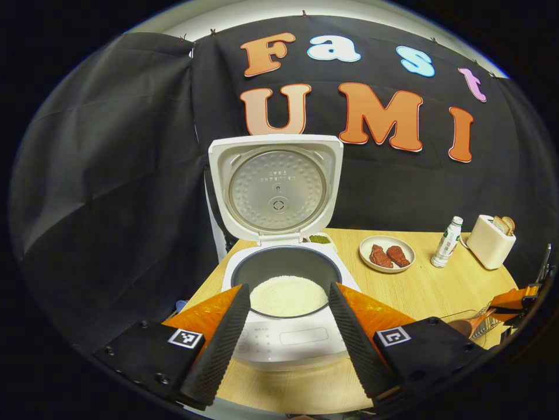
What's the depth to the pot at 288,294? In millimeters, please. ~398 millimetres
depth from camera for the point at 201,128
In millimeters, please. ~869 millimetres
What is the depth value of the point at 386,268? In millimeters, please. ~478 millimetres
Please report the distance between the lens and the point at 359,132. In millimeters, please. ~639 millimetres
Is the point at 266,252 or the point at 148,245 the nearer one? The point at 266,252
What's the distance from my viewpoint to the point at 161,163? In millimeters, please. ~691 millimetres
